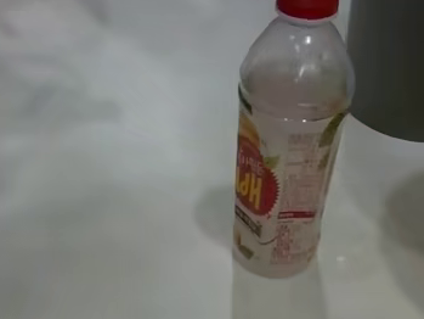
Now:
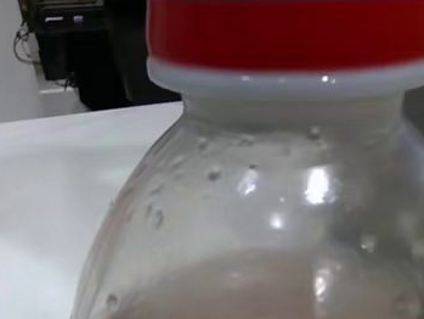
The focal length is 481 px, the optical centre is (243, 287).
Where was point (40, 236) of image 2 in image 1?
[147, 41]
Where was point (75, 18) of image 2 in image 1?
out of view
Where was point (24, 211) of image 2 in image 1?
[132, 18]
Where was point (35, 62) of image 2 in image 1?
out of view
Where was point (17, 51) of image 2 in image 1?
out of view
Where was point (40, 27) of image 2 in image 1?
out of view
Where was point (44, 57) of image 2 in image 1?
out of view
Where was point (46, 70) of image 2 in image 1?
out of view
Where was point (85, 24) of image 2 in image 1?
out of view
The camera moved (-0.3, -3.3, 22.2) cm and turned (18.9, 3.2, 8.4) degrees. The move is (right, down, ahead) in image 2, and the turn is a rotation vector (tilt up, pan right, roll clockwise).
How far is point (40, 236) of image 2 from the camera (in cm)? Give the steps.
Match in image 1: (147, 41)
Lens distortion: small
With the camera's turn undone = (147, 41) rotated by (-18.9, -3.2, -8.4) degrees = (108, 232)
Parallax in x = 108 − 40 = 68 px
Pixels from centre = 108 − 243 = -135 px
Depth = (focal length × move right − pixels from centre × move ahead) ÷ parallax = (481 × (-0.3) − (-135) × 22.2) ÷ 68 = (-144.3 − (-2997)) ÷ 68 = 2852.7 ÷ 68 = 42.0 cm
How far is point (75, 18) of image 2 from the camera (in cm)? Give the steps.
Match in image 1: out of view, so can't triangulate
Depth ≈ 225.9 cm
